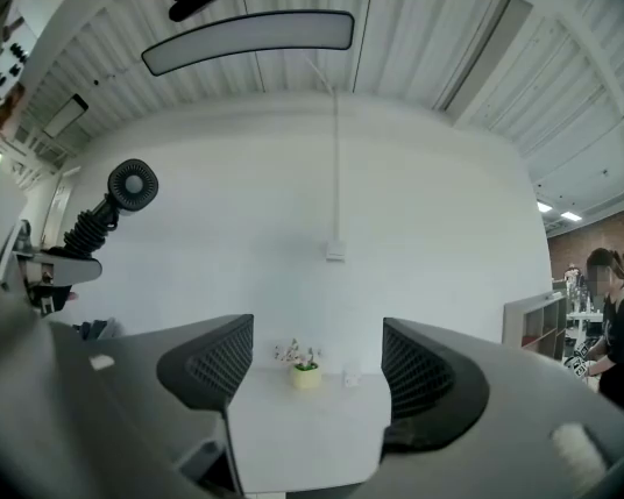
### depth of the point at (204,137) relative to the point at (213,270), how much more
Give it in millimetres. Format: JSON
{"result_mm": 140}

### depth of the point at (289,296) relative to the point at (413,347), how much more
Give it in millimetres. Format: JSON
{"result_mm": 719}

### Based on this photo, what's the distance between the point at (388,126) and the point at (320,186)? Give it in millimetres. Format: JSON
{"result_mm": 682}

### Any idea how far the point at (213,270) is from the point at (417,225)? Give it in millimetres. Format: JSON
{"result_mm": 1070}

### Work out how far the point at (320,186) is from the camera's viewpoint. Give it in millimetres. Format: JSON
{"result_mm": 876}

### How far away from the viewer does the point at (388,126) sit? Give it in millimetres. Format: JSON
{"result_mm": 948}

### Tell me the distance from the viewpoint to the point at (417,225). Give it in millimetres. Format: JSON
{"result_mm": 836}

